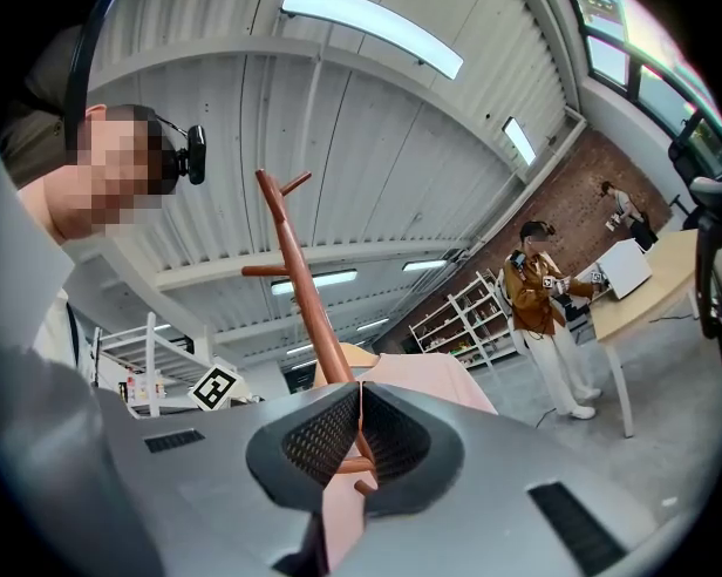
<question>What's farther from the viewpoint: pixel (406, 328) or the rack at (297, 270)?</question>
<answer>Pixel (406, 328) is more distant.</answer>
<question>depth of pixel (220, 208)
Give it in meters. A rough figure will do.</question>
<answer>Somewhere near 1.3 metres.</answer>
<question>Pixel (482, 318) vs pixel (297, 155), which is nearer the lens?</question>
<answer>It looks like pixel (297, 155) is nearer.</answer>
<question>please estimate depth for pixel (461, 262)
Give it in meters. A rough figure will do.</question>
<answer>Roughly 4.3 metres from the viewpoint.</answer>
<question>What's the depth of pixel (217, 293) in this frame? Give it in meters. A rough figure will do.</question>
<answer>Approximately 2.2 metres.</answer>
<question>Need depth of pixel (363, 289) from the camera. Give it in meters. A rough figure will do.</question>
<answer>Close to 4.2 metres.</answer>
